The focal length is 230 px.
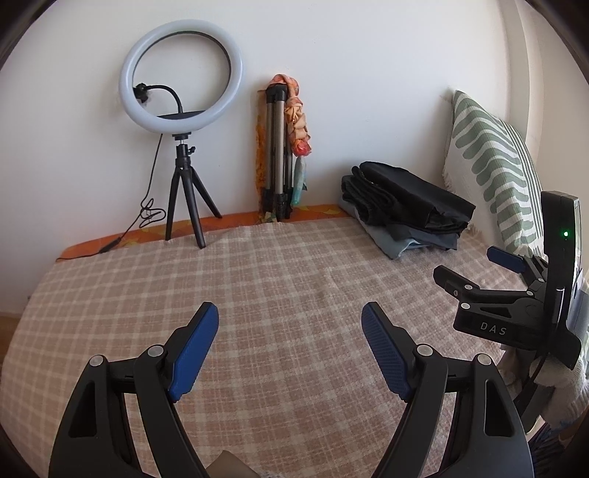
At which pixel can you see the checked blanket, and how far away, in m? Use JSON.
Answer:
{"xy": [258, 279], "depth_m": 0.354}

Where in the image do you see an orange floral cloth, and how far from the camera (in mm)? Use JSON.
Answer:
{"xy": [298, 117], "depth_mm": 398}

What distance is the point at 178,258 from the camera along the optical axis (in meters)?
0.393

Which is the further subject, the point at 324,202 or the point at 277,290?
the point at 324,202

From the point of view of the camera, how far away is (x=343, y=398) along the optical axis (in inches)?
7.79

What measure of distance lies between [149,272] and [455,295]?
1.466 ft

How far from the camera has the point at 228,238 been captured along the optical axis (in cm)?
43.9

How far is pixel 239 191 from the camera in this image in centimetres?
52.6

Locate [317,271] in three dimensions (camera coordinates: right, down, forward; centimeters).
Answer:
(4.6, 4.5, 37.4)

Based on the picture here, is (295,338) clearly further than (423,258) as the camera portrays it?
No

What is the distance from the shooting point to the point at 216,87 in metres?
0.368

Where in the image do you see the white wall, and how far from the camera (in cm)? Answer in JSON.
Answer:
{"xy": [368, 73], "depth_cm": 42.0}

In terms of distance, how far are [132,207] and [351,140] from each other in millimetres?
582

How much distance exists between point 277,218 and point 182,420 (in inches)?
16.14

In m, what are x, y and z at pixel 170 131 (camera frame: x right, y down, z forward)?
(-0.221, -0.209, 0.340)

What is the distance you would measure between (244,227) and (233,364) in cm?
29.4

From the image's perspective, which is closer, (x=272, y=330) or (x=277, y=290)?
(x=272, y=330)

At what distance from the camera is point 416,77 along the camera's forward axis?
43.5cm

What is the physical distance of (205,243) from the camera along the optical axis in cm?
42.5

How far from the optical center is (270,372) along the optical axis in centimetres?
22.7
